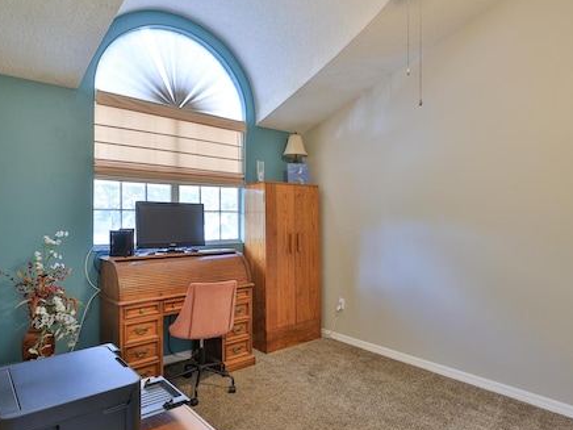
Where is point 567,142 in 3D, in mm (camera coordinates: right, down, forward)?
(1930, -496, 2461)

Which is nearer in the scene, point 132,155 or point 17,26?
point 17,26

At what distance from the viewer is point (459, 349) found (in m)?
2.98

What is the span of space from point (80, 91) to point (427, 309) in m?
3.44

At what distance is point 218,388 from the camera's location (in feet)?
9.46

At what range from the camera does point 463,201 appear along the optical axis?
2.99m

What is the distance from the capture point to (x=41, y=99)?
282 cm

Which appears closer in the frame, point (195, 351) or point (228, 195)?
point (195, 351)

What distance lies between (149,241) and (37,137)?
1.11 m

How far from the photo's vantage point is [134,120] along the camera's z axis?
3272 mm

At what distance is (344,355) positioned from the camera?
3537mm

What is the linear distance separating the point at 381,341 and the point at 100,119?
3254 mm

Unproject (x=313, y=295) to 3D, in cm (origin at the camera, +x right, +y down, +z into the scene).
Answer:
(31, 89, 404)

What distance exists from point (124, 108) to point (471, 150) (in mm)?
2935

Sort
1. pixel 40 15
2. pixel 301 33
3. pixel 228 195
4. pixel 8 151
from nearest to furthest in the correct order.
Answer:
pixel 40 15 → pixel 8 151 → pixel 301 33 → pixel 228 195

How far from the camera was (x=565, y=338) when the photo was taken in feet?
8.01

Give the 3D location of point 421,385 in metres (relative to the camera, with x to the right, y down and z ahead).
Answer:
(1.08, 1.36, 2.88)

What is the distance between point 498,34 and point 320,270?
2728mm

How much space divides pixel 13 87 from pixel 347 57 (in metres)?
2.58

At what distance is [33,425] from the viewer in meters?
1.08

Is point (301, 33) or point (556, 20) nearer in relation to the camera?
point (556, 20)

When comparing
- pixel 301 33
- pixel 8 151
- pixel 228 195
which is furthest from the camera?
pixel 228 195

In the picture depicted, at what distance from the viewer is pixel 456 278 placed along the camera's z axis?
3.01 metres
